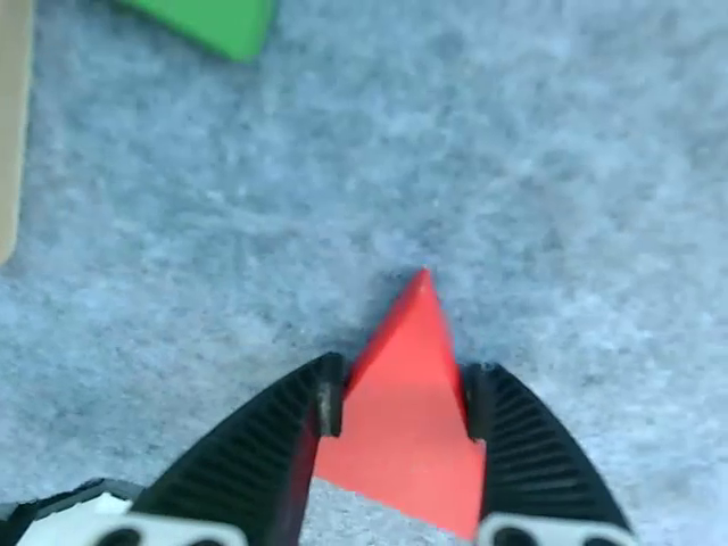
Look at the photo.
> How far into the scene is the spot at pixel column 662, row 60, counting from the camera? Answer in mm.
75 millimetres
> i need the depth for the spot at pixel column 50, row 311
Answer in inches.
5 inches
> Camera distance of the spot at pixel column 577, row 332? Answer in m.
0.11 metres
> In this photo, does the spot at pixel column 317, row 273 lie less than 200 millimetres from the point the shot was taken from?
yes
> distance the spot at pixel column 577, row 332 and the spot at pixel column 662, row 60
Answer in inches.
2 inches
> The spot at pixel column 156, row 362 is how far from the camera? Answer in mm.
134 millimetres
